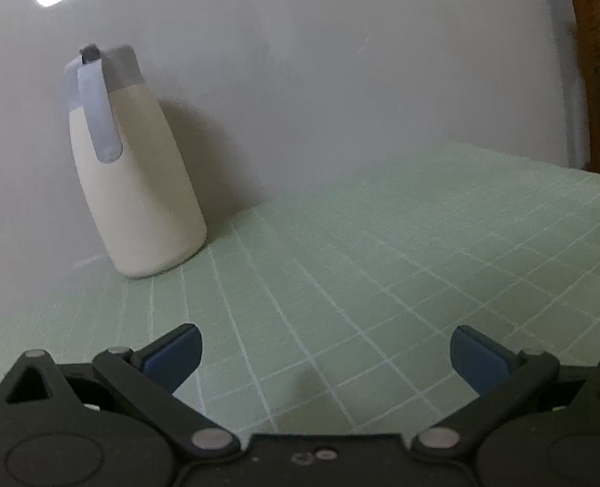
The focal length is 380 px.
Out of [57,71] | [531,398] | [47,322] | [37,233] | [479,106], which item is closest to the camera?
[531,398]

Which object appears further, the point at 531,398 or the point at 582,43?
the point at 582,43

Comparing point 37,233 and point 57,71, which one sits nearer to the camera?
point 57,71

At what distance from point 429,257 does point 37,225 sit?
1.731 feet

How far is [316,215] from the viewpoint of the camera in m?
0.453

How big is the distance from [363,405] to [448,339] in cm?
6.5

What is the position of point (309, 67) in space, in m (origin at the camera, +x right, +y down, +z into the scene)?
(0.011, -0.258, 0.523)

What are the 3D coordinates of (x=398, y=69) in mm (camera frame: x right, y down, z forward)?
(156, -283, 562)

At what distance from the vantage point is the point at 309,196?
529 millimetres

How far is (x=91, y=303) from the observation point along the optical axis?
40.0 cm

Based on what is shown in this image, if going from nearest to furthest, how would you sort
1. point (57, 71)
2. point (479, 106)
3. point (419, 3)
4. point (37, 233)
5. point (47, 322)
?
point (47, 322), point (57, 71), point (37, 233), point (419, 3), point (479, 106)

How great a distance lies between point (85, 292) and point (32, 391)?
420mm

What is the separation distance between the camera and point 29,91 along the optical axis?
0.415 metres

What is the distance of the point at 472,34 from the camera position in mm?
579

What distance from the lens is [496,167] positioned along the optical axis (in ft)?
1.445

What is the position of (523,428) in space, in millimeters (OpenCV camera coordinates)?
(38, 32, 52)

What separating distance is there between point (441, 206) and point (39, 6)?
1.986 ft

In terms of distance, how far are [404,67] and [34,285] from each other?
68.5cm

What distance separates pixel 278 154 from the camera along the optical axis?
55.0cm

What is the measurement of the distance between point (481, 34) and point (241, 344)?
26.60 inches

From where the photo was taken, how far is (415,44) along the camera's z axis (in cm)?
55.7

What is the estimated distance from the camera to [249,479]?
4.9 cm
